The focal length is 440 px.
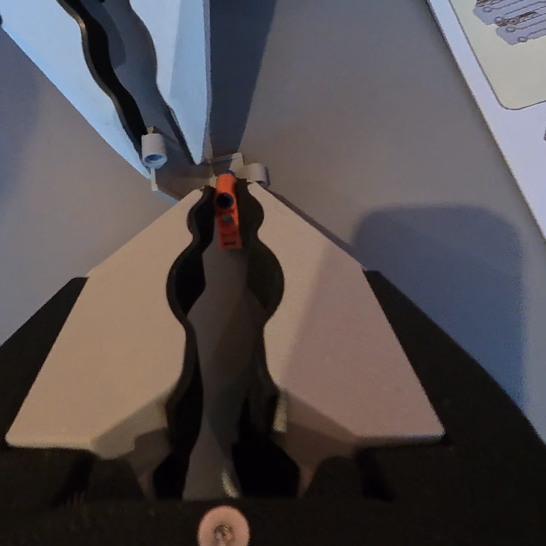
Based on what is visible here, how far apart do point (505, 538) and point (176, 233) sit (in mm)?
82

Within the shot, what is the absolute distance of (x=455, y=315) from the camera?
0.446 ft

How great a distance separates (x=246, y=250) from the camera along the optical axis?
0.504 ft

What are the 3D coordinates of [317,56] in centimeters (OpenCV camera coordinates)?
(1.7, -8.5, 16.5)

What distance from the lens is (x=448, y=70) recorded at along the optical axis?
0.153 meters

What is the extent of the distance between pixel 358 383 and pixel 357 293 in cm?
2.3

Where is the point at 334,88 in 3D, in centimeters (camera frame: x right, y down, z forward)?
(2.2, -7.0, 16.1)

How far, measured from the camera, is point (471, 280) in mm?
137

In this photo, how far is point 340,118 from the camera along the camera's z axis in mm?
157

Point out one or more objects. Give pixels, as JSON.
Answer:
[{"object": "small orange toy-brick connector", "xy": [228, 218]}]

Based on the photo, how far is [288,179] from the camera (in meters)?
0.157

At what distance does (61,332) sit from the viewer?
80 millimetres

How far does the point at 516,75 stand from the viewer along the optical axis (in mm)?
146
